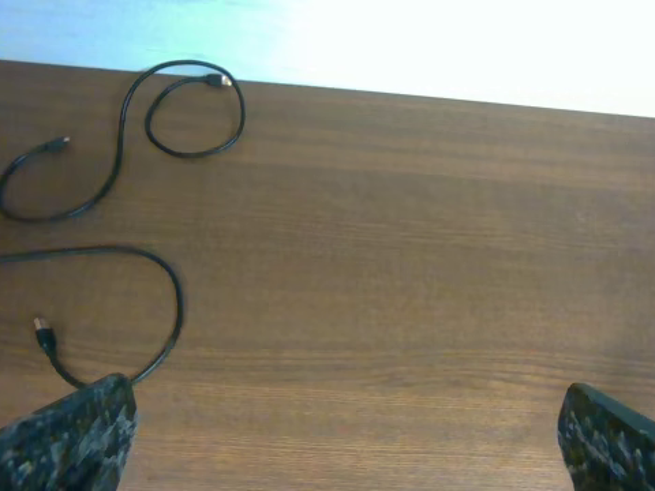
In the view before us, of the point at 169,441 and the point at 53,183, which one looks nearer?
the point at 169,441

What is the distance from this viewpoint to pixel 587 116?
0.65 meters

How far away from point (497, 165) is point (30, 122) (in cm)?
62.0

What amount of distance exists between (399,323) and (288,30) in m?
0.40

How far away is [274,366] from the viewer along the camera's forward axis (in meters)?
0.46

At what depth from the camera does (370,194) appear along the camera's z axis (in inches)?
22.12

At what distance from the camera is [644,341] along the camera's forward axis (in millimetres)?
477

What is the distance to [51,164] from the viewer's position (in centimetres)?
56.7

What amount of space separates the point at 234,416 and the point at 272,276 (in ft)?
0.50

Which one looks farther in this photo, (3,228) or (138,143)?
(138,143)

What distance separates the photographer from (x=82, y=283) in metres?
0.49

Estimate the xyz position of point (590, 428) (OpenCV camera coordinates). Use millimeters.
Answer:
(51, 36, 82)

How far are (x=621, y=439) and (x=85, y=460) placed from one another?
0.310 ft

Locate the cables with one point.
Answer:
[178,300]

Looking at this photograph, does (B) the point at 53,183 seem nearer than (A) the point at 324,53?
Yes

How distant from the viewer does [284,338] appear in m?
0.47

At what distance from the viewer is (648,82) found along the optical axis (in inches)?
23.62

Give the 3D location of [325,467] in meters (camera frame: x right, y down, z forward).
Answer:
(-0.001, 0.206, 0.411)
